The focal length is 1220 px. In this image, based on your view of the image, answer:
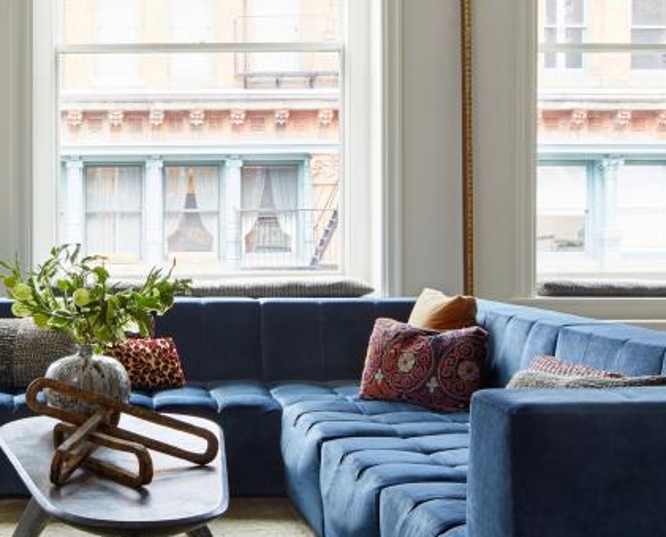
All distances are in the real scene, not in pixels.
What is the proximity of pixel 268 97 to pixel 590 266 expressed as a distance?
6.08ft

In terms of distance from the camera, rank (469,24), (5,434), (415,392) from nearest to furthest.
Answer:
(5,434)
(415,392)
(469,24)

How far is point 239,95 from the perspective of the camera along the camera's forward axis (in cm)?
620

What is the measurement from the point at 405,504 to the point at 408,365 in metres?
1.61

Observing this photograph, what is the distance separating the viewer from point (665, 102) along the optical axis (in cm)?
651

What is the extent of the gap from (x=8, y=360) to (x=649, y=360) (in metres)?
2.52

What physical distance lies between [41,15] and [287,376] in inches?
88.9

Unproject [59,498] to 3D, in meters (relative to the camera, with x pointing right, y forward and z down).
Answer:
(-0.65, 2.85, 0.55)

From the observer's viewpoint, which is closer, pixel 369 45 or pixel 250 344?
pixel 250 344

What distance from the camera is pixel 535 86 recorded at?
6.16m

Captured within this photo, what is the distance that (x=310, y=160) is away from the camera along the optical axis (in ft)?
20.7

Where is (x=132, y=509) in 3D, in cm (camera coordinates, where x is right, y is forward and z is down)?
(-46, 275, 55)

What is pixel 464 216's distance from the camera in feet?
19.9

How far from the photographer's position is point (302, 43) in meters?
6.22

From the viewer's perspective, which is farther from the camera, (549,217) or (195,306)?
(549,217)

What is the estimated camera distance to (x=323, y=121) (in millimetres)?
6311

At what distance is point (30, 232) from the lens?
5.75 metres

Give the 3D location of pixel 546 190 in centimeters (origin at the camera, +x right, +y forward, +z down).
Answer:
(107, 640, -39)

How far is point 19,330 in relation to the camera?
481cm

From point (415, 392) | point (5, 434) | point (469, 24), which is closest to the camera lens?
point (5, 434)

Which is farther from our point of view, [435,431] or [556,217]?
[556,217]

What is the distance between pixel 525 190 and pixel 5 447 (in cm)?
343

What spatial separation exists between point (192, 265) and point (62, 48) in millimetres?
1276
